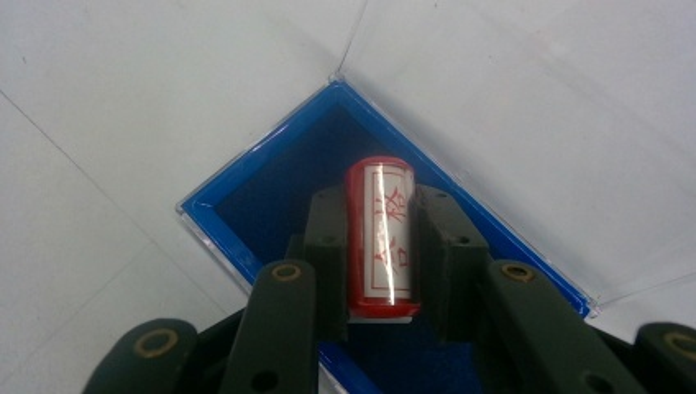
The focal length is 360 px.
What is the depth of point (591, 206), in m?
0.159
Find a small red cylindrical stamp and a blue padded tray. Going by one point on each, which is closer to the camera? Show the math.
Small red cylindrical stamp: pixel (380, 184), depth ≈ 9.6 cm
Blue padded tray: pixel (245, 210), depth ≈ 13.2 cm
Comparison: 9.6 < 13.2
Answer: small red cylindrical stamp
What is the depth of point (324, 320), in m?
0.077
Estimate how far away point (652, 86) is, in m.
0.178
